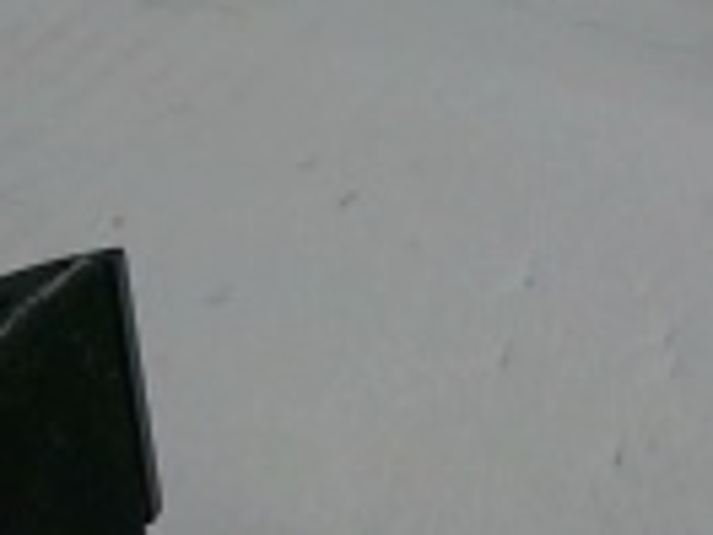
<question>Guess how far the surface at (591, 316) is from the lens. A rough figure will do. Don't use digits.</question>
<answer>Twenty centimetres.</answer>
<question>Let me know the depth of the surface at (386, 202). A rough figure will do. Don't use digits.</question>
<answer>Twenty-three centimetres.</answer>
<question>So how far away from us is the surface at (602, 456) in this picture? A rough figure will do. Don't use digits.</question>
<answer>Eighteen centimetres.</answer>
